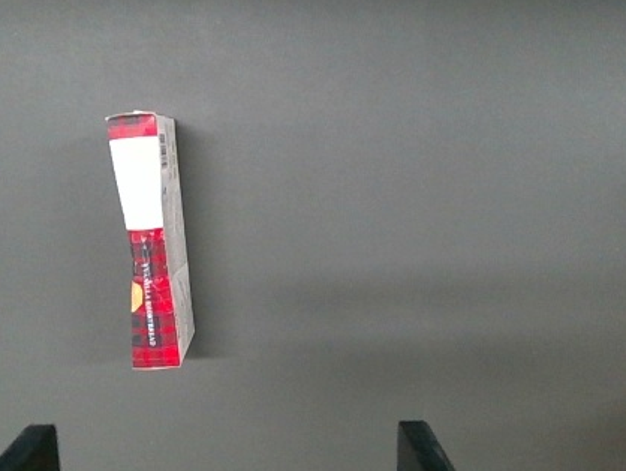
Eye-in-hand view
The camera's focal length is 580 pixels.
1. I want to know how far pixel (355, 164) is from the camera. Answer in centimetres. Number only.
53.0
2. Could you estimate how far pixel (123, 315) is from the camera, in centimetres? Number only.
55.4
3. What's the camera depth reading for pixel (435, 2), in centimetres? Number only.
51.2
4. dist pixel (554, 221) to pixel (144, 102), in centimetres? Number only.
39.1
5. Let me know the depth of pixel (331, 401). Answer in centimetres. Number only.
56.8
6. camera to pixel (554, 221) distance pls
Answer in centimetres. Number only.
55.3
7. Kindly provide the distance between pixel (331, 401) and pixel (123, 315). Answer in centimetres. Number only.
22.0
